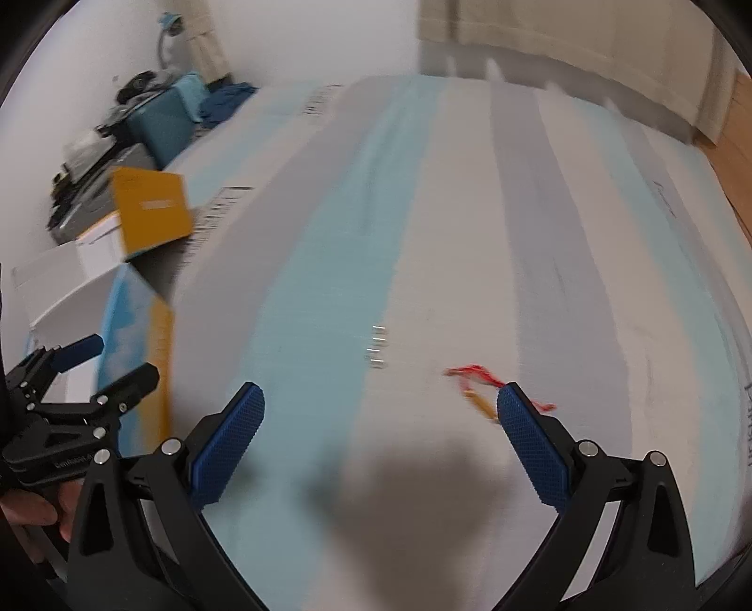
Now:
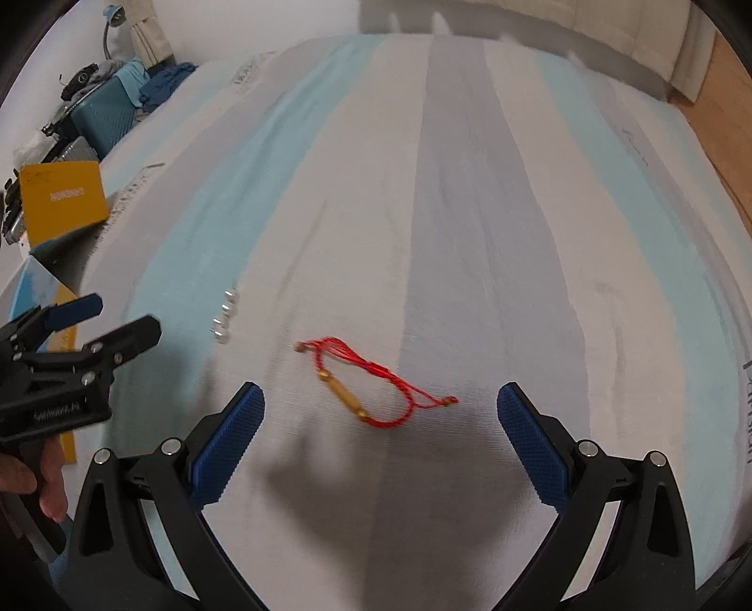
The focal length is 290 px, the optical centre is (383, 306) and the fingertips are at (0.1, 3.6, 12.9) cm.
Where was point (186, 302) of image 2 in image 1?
[331, 331]
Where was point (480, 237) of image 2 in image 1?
[558, 287]
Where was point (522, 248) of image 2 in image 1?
[586, 297]
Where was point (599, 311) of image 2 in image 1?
[637, 347]
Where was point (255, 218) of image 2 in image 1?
[383, 260]
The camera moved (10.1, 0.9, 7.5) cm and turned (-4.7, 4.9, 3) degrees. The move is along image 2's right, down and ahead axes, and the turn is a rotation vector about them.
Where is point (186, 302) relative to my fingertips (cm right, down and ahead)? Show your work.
Match in image 1: (331, 331)
Lens distortion: too large to triangulate
Estimated depth ≈ 22.3 cm
Right of the camera ≈ -18.2 cm
Down from the camera ≈ -0.4 cm
From the fingertips = (right, down, depth) − fingertips = (-18.2, -0.4, 22.3) − (0.1, 3.6, 12.9) = (-18.3, -4.0, 9.4) cm
If I closed now, would that point be between the fingertips? no
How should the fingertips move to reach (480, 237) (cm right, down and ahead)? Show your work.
Match in image 1: (558, 287)
Lens distortion: too large to triangulate
Estimated depth ≈ 24.5 cm
Right of the camera ≈ 8.7 cm
Down from the camera ≈ -6.2 cm
From the fingertips = (right, down, depth) − fingertips = (8.7, -6.2, 24.5) − (0.1, 3.6, 12.9) = (8.6, -9.8, 11.6) cm
If I closed now, would that point be between the fingertips? no
